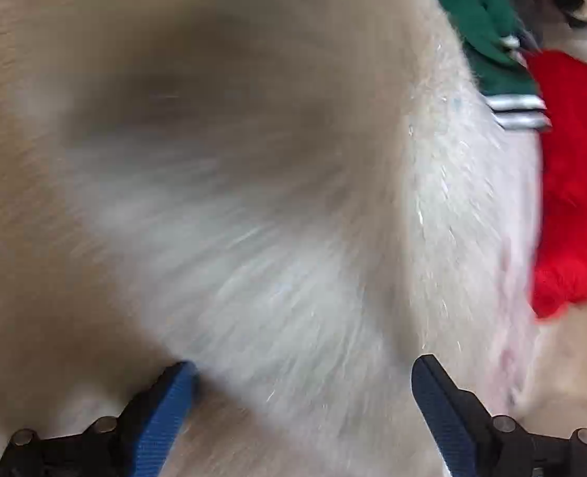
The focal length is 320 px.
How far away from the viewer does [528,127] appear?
0.253 meters

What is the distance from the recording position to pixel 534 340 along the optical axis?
2.807 feet

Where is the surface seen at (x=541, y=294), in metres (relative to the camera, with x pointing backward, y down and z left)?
(-0.739, 0.147, -0.739)

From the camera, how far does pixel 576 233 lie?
64.0 centimetres

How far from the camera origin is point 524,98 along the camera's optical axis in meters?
0.228

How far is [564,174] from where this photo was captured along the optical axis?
0.636 meters

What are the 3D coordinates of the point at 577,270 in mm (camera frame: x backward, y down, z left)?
(-661, 69, -828)

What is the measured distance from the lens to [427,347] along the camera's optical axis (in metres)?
0.162

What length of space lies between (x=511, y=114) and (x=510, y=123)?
0.037 feet

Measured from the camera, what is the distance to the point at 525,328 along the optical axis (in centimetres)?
65.0

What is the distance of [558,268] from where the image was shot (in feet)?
2.186

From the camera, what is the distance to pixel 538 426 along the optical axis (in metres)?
1.252

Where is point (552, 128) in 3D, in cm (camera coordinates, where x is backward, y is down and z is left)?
(-64.6, -33.3, -72.1)
